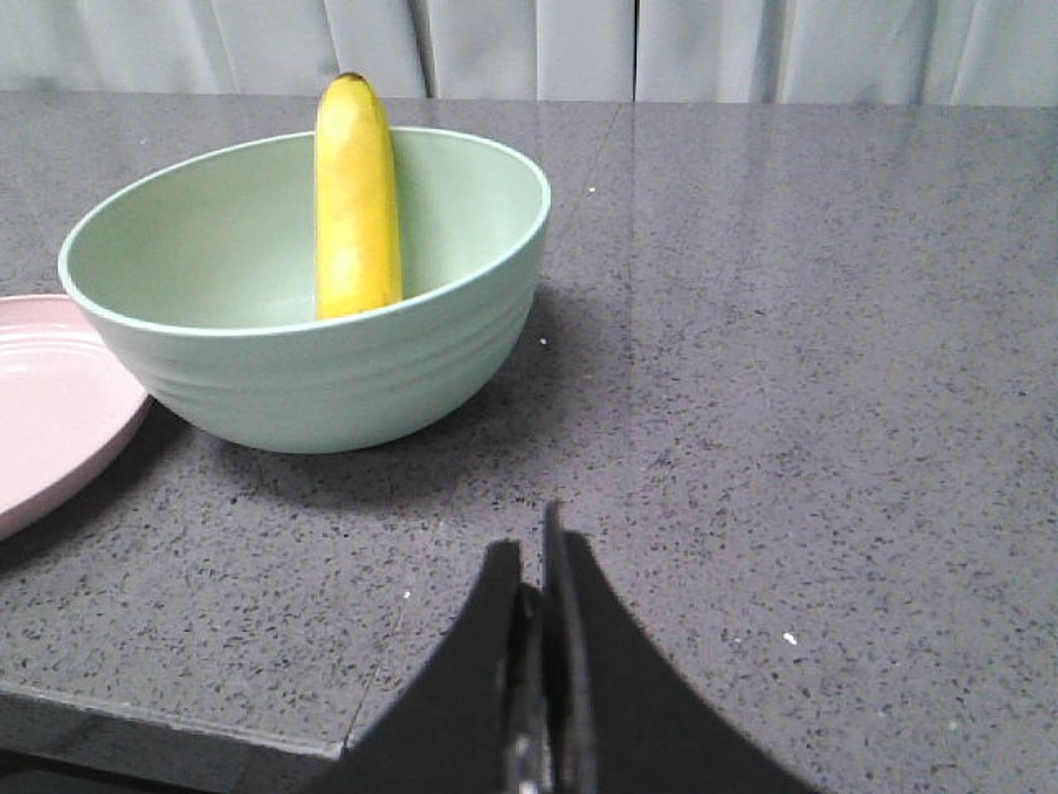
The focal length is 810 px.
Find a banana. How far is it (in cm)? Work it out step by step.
Location: (357, 235)
Endpoints: (316, 196), (396, 195)
Size in pixels = √((396 - 316)² + (196 - 195)²) = 80 px
Physical size ≈ 3.7 cm
Distance from the camera = focal length · physical size / size in pixels = 810 · 3.7 / 80 = 37.5 cm
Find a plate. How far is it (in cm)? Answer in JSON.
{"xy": [71, 404], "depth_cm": 39.5}
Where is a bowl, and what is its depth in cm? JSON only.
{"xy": [189, 268], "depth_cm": 39.6}
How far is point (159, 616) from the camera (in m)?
0.293
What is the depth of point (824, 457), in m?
0.342
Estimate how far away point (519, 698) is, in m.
0.079
